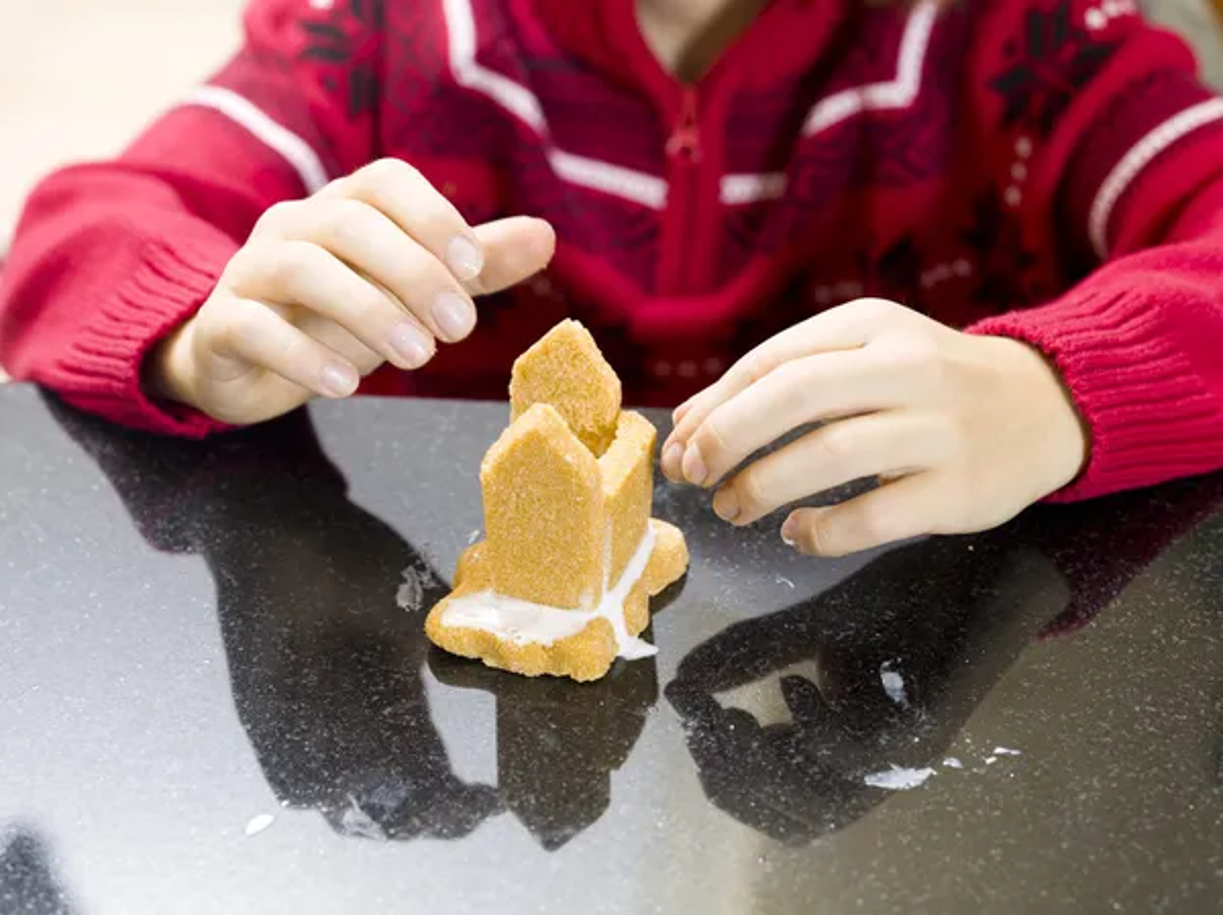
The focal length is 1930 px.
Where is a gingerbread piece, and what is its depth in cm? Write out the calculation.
Location: (561, 526)
Edge pixels: (541, 673), (586, 331)
Size in pixels = √((586 − 541)² + (673 − 331)²) = 345 px
Real size ≈ 9.7 cm
Depth = focal length × real size ÷ size in pixels = 1930 × 9.7 ÷ 345 = 54.3 cm
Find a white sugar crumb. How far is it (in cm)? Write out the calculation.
Location: (899, 779)
Edge pixels: (865, 781), (932, 773)
Size in pixels = √((932 − 865)² + (781 − 773)²) = 67 px
Real size ≈ 1.8 cm
Depth = focal length × real size ÷ size in pixels = 1930 × 1.8 ÷ 67 = 51.9 cm
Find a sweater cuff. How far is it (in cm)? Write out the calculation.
Location: (1122, 388)
Edge pixels: (1058, 300), (1185, 475)
Size in pixels = √((1185 − 1058)² + (475 − 300)²) = 216 px
Real size ≈ 6.8 cm
Depth = focal length × real size ÷ size in pixels = 1930 × 6.8 ÷ 216 = 60.8 cm
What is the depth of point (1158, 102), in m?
0.767
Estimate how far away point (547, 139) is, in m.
0.802
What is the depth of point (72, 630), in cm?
55.4
